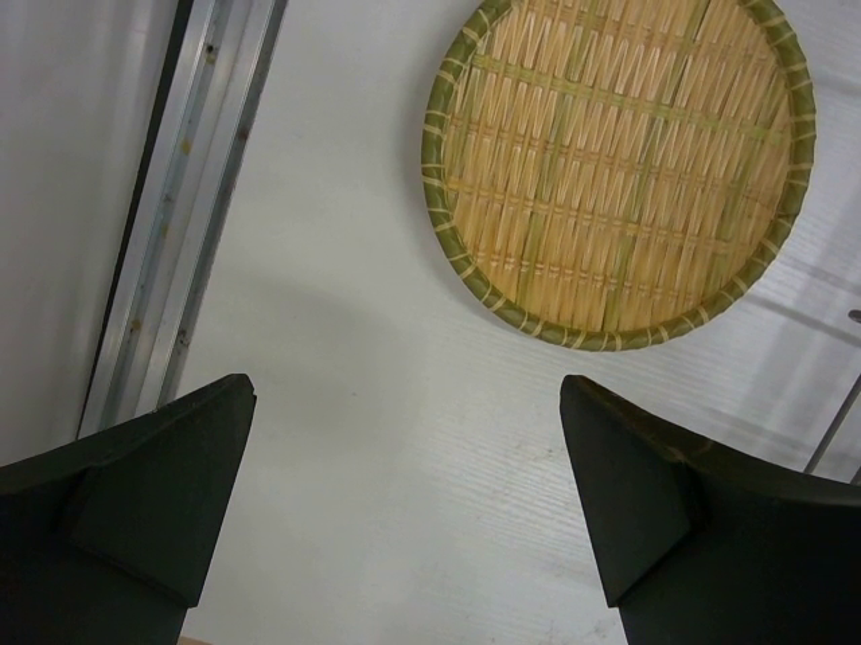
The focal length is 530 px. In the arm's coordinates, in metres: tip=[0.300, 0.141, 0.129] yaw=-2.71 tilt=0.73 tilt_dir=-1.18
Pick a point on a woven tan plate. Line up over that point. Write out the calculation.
Woven tan plate: pixel (616, 148)
Going straight down, the gripper lands at: (413, 324)
Error right in the image ≈ 0.096 m
Error up in the image ≈ 0.084 m
Image right, in the arm's axes = (cos(yaw), sin(yaw)) = (cos(-2.71), sin(-2.71)) = (-0.908, -0.418)
Image up, in the arm's axes = (-sin(yaw), cos(yaw)) = (0.418, -0.908)
Move = error right * image right + error up * image up = 0.096 * (-0.908, -0.418) + 0.084 * (0.418, -0.908) = (-0.052, -0.116) m
Target = tip + move = (0.300, 0.141) + (-0.052, -0.116) = (0.248, 0.025) m
Length of the move = sqrt((-0.052)^2 + (-0.116)^2) = 0.127 m
Lined up already (within 0.02 m)? 0.127 >= 0.02, so no
